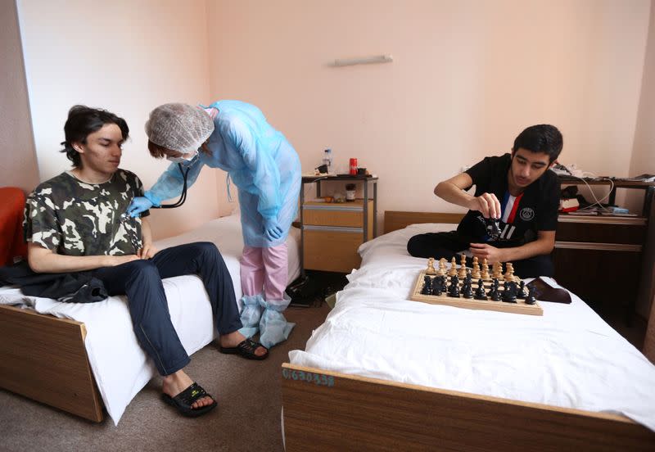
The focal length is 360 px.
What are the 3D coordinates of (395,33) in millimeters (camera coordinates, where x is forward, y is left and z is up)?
(2447, -471, 1329)

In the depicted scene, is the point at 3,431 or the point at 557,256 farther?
the point at 557,256

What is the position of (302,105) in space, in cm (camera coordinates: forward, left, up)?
(273, 19, 93)

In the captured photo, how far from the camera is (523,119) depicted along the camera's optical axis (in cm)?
231

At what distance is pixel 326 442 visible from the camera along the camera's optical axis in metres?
0.79

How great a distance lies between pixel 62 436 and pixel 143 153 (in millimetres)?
1628

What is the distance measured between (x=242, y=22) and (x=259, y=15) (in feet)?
0.50

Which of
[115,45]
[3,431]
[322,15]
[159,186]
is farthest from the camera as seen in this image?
[322,15]

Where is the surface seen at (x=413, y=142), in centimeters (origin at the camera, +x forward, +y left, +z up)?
(254, -62, 60)

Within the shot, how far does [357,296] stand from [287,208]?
0.75 meters

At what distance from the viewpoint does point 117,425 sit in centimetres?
121

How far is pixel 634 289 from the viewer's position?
182 cm

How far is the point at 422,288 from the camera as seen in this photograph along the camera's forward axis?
1.20 m

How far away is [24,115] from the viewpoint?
1614mm

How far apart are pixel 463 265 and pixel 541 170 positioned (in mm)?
493

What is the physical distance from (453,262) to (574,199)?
1105 mm

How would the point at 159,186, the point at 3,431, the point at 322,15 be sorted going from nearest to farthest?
the point at 3,431 → the point at 159,186 → the point at 322,15

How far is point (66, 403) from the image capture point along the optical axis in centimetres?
122

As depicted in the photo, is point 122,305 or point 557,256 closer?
point 122,305

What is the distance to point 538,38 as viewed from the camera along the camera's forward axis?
7.26 ft

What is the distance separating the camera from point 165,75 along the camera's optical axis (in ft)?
8.01

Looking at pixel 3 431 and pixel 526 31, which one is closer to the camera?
pixel 3 431

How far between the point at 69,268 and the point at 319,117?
6.37ft
